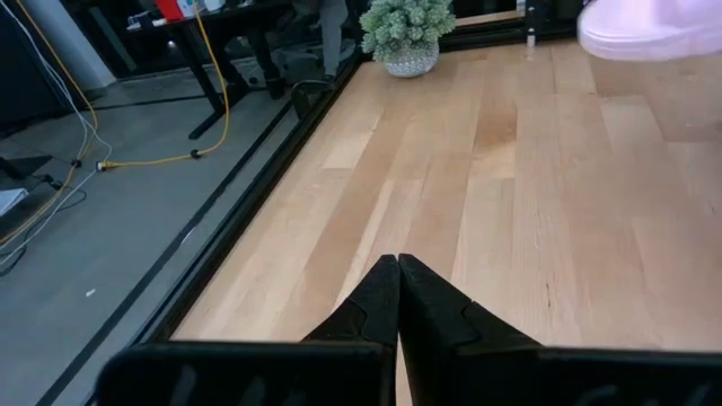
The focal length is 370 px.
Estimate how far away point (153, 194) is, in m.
2.373
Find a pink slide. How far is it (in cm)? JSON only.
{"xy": [633, 29], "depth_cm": 26.9}
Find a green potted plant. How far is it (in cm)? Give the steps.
Position in the image: (404, 24)
Opposite edges: (363, 38), (438, 38)
Size in pixels = 438 - 363 = 75 px
True size ≈ 11.5 cm
Depth = focal length * true size / size in pixels = 370 * 11.5 / 75 = 56.7 cm
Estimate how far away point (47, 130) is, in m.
3.890
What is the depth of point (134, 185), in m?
2.533
